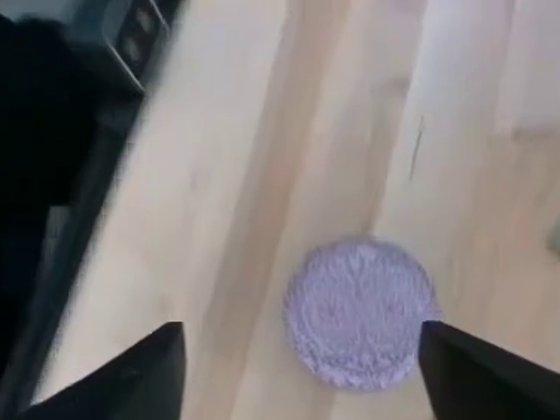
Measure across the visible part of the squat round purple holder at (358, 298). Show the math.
True size ≈ 6.1 cm
Edges: (323, 381), (392, 245)
Size in the image = √((392 − 323)² + (381 − 245)²) = 153 px
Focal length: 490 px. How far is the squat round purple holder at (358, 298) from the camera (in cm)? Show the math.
Depth = focal length × true size ÷ size in the image = 490 × 6.1 ÷ 153 = 19.5 cm
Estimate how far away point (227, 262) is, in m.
0.244
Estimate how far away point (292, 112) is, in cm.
26.1
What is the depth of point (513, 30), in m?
0.259
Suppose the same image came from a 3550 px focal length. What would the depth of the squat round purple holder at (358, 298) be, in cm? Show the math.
Depth = focal length × true size ÷ size in the image = 3550 × 6.1 ÷ 153 = 141.5 cm
